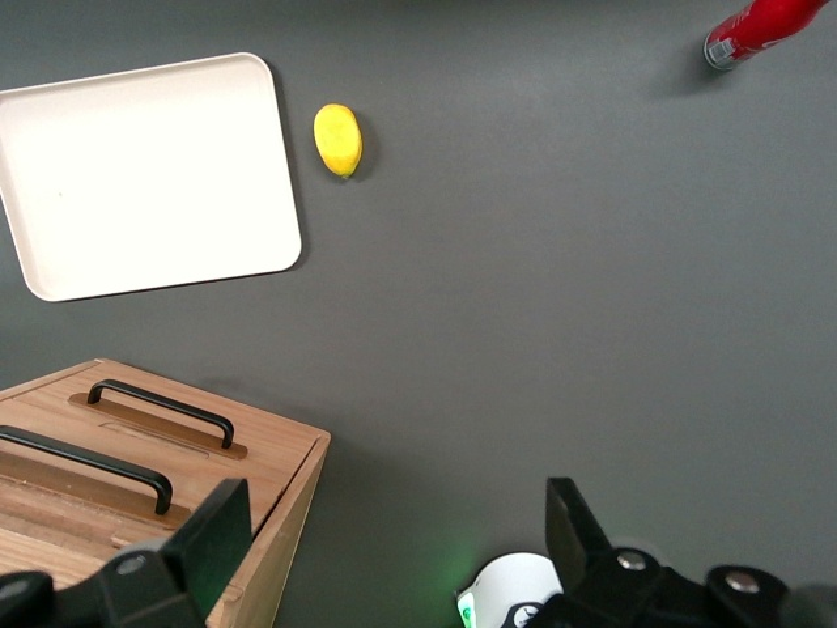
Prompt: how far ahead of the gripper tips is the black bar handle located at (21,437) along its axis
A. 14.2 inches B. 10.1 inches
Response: B. 10.1 inches

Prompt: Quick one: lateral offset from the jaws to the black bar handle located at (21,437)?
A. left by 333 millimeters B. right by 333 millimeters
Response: A. left by 333 millimeters

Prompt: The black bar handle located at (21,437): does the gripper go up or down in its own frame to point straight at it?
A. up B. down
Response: B. down

